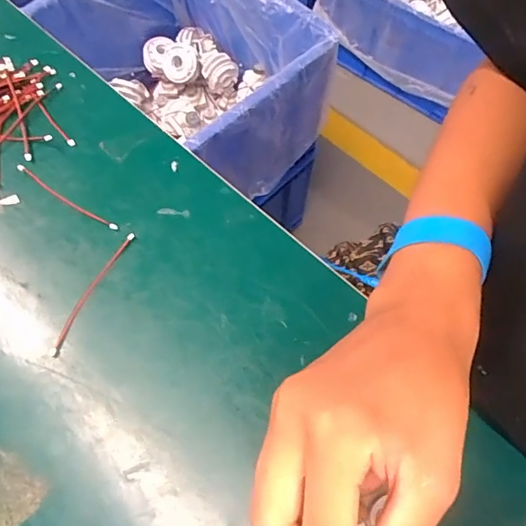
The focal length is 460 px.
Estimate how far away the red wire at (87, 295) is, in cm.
34.4
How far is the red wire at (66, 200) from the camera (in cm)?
37.9
